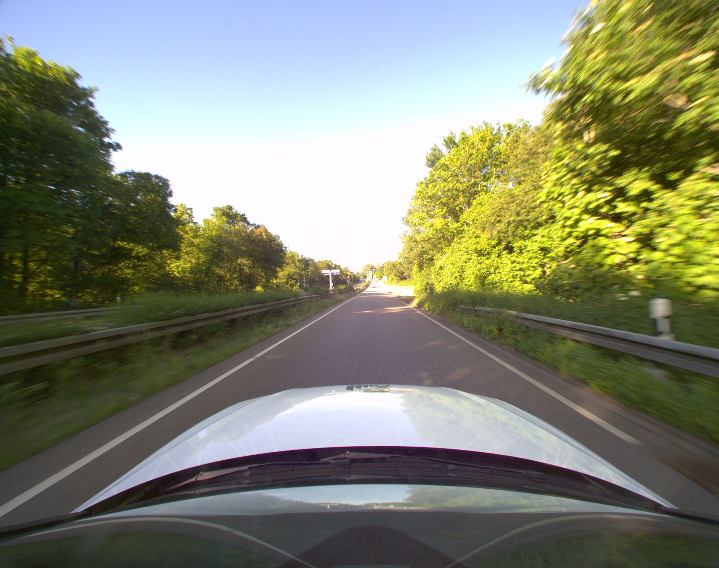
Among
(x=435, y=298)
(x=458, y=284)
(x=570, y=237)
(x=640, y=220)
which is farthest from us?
(x=458, y=284)

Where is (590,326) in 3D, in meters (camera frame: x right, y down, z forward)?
(3.71, 0.71, 4.42)

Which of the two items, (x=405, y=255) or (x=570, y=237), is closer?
(x=570, y=237)

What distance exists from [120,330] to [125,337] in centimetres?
20

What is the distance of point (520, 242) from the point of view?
1057 cm

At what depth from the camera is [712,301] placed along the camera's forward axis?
4327mm

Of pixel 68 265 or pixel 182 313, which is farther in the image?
pixel 68 265

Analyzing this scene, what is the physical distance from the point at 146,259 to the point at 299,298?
473 inches

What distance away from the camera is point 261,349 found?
258 inches

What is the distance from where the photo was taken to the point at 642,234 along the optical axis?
5.88 m

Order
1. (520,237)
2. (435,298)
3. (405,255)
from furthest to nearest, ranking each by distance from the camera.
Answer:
(405,255) > (435,298) > (520,237)

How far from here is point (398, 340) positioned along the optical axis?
755 centimetres

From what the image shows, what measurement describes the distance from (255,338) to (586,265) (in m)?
8.86

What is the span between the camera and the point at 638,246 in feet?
20.3

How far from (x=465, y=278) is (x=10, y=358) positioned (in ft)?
47.9

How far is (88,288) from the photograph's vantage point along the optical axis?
15.3 meters

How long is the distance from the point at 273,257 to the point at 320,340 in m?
28.0

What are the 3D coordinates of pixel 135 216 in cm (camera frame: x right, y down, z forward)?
(-1306, -370, 1535)

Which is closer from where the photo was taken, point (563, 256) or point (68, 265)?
point (563, 256)

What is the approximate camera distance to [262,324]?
9.73 meters

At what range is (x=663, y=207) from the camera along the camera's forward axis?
194 inches

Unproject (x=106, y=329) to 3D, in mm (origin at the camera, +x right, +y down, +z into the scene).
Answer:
(-4024, 727, 4198)

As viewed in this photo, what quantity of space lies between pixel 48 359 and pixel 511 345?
25.4 ft
